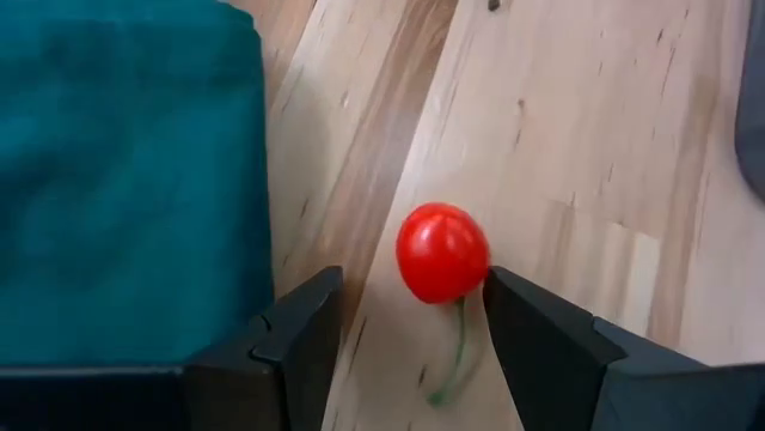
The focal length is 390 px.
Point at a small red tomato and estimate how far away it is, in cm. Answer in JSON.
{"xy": [442, 246], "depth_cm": 10.1}
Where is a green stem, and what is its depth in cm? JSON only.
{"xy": [439, 396], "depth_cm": 10.9}
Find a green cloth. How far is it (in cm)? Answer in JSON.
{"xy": [136, 243], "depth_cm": 9.5}
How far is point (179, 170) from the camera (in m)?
0.099
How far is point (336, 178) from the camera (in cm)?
11.6
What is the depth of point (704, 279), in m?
0.125
